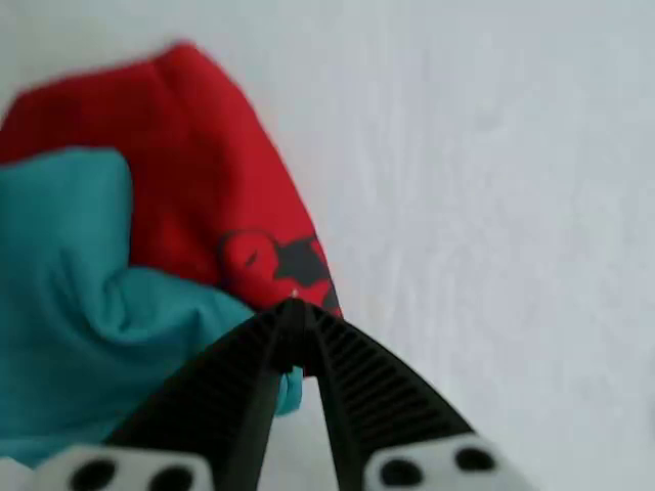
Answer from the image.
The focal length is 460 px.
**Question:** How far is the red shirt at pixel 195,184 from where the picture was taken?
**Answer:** 17.7 centimeters

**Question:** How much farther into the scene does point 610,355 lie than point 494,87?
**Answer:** 3.2 centimeters

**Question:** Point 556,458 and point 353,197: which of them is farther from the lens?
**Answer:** point 556,458

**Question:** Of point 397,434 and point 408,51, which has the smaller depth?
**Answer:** point 397,434

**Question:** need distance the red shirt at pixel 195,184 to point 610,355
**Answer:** 19.7 centimeters

